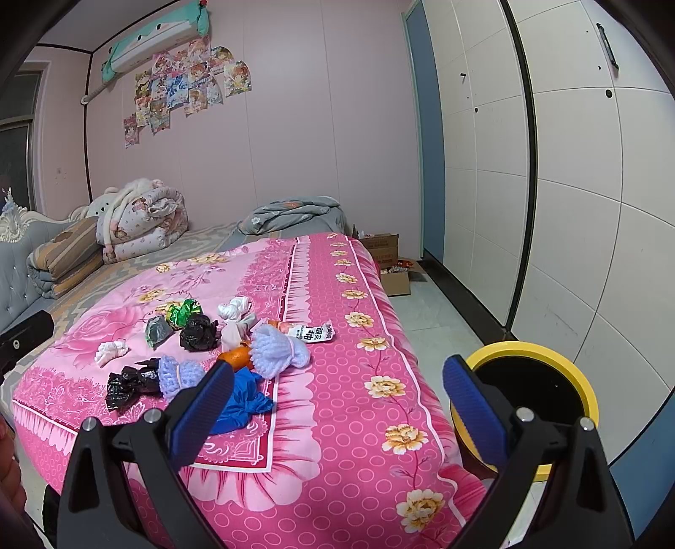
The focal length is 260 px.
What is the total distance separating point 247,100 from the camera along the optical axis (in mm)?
1405

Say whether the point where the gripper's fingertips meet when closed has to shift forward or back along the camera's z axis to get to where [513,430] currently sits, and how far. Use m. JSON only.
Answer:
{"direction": "back", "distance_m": 0.072}

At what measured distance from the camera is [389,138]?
5.224ft

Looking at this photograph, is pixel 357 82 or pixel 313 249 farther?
pixel 357 82

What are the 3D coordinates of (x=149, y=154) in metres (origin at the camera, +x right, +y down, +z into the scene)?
(-1.525, -1.082, 1.478)

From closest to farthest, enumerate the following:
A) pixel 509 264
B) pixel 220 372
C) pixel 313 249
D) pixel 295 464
pixel 220 372
pixel 295 464
pixel 313 249
pixel 509 264

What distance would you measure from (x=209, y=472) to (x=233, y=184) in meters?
1.89

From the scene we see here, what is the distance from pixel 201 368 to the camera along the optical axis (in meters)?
0.29

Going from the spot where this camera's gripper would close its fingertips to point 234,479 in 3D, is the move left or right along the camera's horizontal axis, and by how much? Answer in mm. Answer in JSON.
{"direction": "left", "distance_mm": 99}

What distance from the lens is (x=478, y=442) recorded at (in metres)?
0.07

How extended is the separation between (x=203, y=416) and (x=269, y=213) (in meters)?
1.35

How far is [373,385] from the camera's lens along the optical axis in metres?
0.31

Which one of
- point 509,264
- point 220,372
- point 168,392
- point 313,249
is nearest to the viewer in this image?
point 220,372

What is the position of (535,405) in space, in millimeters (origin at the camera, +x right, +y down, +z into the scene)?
(391, 232, 361)

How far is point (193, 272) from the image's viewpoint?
75.2 cm

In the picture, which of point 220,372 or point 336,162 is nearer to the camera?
point 220,372

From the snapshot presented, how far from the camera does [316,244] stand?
845 mm

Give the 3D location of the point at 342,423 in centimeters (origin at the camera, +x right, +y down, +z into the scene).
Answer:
(0.5, 14.4, 24.9)

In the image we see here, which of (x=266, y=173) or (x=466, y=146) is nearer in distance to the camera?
(x=466, y=146)

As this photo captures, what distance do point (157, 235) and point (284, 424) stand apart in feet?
5.28

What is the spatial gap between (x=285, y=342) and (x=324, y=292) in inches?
8.96

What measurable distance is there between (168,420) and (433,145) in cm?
177.2

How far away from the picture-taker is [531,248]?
738 mm

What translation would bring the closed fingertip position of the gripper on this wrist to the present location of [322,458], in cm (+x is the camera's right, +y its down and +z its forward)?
(-1.6, 12.5, 7.8)

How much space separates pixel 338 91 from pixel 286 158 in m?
0.62

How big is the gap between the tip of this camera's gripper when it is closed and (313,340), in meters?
0.26

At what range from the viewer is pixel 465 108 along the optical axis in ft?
3.05
